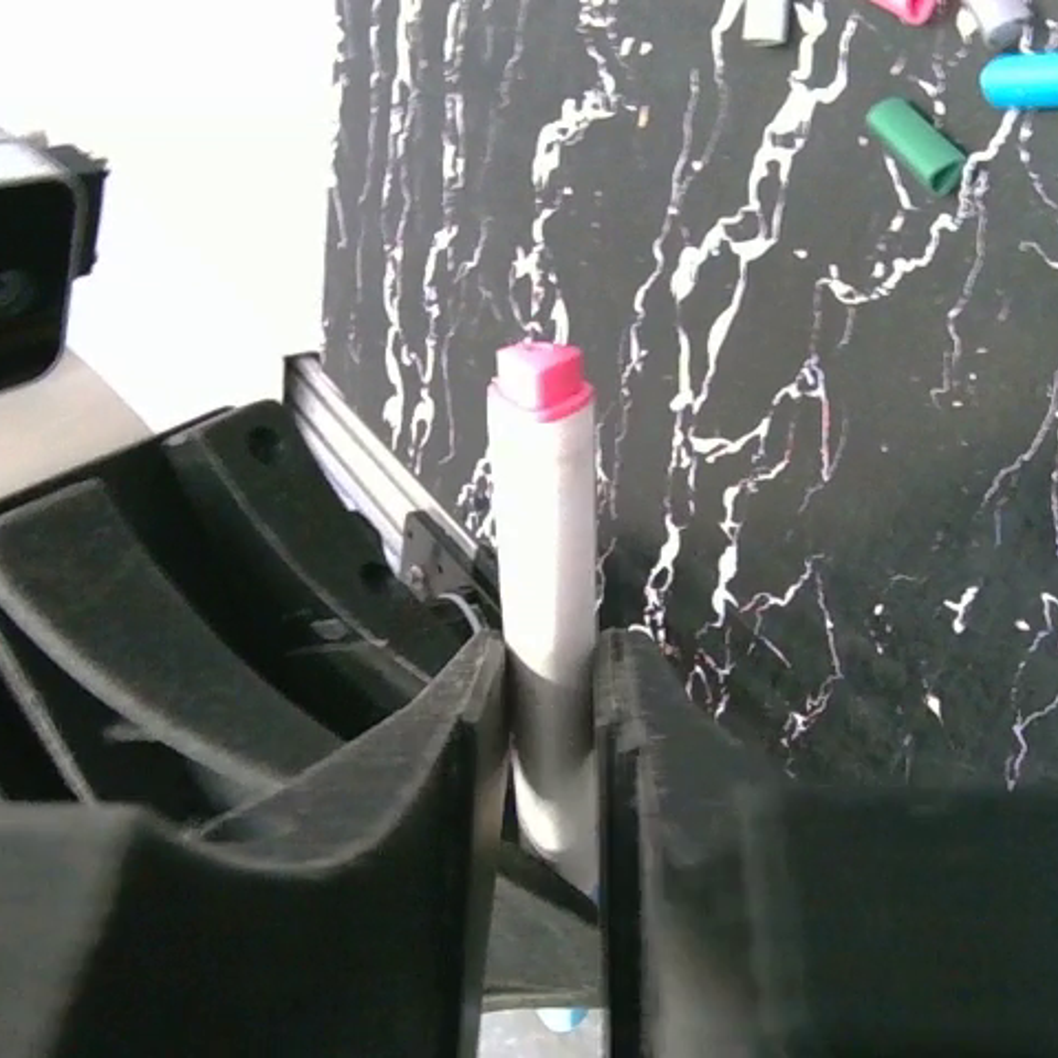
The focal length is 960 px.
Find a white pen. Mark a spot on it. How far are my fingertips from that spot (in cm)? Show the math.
Where the fingertips would meet: at (554, 649), depth ~ 14.9 cm
White pen: at (538, 391), depth ~ 11.2 cm
Ahead = object depth - fingertip depth = 11.2 - 14.9 = -3.7 cm
Right of the fingertips ~ 0.0 cm
Down from the fingertips ~ -3.4 cm
Total distance = sqrt(ahead**2 + right**2 + down**2) = sqrt((-3.7)**2 + 0.0**2 + (-3.4)**2) = 5.0 cm
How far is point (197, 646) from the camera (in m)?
0.151
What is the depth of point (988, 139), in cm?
25.5
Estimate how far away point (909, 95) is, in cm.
27.1
